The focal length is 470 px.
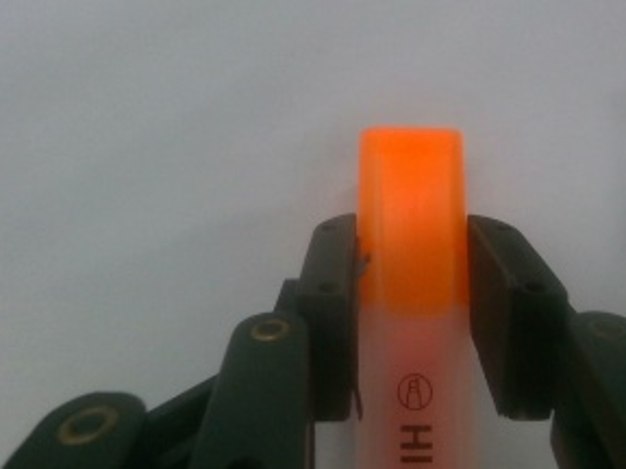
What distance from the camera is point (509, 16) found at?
0.14 m

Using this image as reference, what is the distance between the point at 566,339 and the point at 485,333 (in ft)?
0.05

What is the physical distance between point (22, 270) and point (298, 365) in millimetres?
96

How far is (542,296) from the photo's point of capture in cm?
6.7

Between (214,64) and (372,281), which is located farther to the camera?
(214,64)

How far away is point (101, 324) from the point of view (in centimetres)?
12.3

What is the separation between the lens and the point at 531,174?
12.8 cm

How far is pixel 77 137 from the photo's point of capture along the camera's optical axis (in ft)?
0.44

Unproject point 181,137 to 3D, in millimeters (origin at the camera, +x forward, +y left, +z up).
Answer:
(133, 35, 27)

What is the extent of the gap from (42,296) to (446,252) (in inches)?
3.95

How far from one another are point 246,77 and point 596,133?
4.09 inches

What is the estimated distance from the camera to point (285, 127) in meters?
0.13

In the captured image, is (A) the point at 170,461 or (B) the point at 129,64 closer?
(A) the point at 170,461

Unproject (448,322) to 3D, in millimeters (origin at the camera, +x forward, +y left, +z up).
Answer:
(82, -24, -16)

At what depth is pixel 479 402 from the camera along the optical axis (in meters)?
0.11

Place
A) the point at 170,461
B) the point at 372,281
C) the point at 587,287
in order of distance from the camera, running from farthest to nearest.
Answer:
the point at 587,287 > the point at 372,281 > the point at 170,461

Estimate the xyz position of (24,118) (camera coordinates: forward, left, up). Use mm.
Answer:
(136, 77, 32)

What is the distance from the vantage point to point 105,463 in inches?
2.11

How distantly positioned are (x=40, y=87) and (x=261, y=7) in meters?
0.07

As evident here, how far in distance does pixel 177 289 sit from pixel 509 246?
0.270 feet

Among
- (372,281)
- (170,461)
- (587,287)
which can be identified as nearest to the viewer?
(170,461)

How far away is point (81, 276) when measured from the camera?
4.94 inches

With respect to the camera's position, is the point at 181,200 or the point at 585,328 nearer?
the point at 585,328
